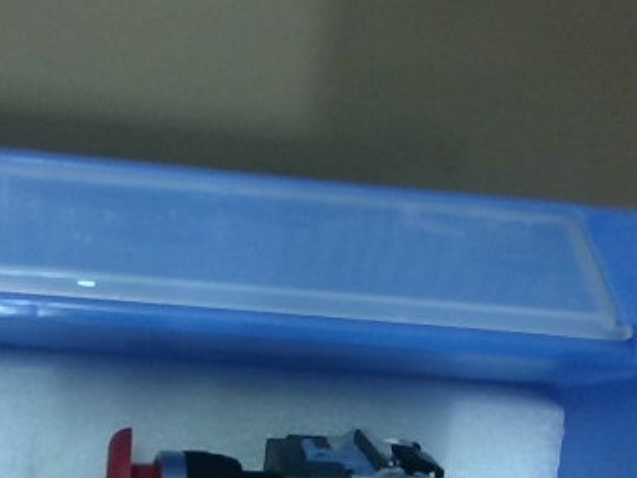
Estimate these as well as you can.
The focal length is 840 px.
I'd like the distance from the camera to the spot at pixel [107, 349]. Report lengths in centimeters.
Around 19.6 cm.
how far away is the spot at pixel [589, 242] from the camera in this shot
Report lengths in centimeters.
19.4 cm, roughly.
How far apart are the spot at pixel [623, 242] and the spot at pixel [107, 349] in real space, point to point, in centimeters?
Somewhere around 12.2 cm.
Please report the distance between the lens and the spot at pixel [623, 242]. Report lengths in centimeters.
That's 19.6 cm.
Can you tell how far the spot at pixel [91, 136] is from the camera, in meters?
Roughly 0.222 m.
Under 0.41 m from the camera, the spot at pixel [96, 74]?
Yes
